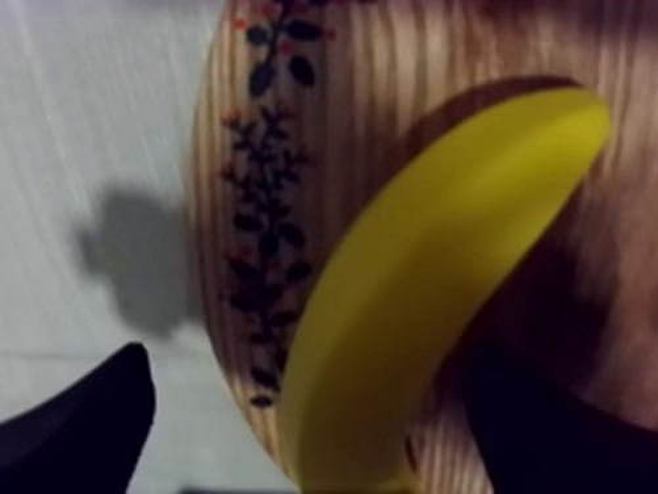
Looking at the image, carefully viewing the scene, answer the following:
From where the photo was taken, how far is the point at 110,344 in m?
0.180

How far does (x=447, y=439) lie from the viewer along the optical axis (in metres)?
0.156

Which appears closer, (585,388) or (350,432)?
(350,432)

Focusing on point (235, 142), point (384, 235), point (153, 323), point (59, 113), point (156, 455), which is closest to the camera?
point (384, 235)

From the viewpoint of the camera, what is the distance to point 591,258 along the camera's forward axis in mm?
121

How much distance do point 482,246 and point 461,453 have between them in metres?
0.094

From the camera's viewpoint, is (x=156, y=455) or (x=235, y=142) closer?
(x=235, y=142)

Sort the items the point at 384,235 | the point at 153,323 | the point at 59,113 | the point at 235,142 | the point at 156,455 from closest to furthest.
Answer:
the point at 384,235, the point at 235,142, the point at 59,113, the point at 153,323, the point at 156,455

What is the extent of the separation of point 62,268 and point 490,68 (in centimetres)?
15.7

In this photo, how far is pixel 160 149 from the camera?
0.141 metres

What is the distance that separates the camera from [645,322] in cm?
12.4

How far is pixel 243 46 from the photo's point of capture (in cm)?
11.2

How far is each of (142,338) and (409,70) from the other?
129mm

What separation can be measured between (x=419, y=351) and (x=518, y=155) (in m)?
0.045

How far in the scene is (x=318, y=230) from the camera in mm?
130

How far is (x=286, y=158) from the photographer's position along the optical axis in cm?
12.3

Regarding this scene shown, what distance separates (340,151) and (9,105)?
120mm

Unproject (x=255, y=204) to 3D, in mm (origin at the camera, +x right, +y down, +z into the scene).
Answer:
(-19, -11, 129)

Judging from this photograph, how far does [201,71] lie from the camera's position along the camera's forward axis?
12.8 cm

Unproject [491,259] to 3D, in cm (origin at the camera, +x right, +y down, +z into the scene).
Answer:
(3.2, 0.2, 9.7)

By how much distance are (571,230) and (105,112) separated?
13.6 centimetres

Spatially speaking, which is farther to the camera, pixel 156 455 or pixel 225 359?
pixel 156 455

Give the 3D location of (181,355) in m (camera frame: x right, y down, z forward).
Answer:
(-0.052, 0.038, 0.172)
